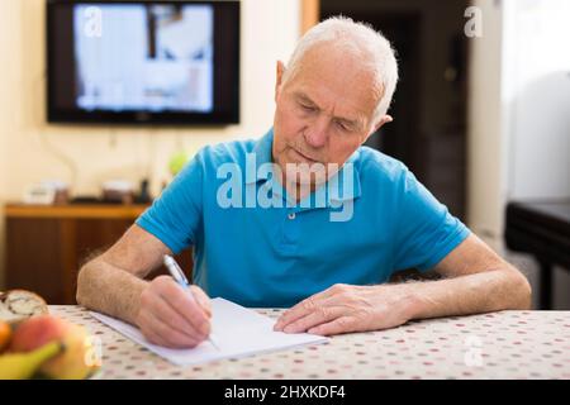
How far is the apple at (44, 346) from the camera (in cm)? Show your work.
Edge pixels: (0, 346), (98, 346)
Real size ≈ 9.5 cm
Size in pixels = 98 − 0 = 98 px
Focal length ≈ 720 px
Depth = focal length × real size / size in pixels = 720 × 9.5 / 98 = 69.8 cm
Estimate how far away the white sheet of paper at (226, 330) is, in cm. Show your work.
Edge pixels: (90, 312), (325, 340)
Real size ≈ 28.7 cm
Size in pixels = √((325 − 90)² + (340 − 312)²) = 237 px
Depth = focal length × real size / size in pixels = 720 × 28.7 / 237 = 87.2 cm
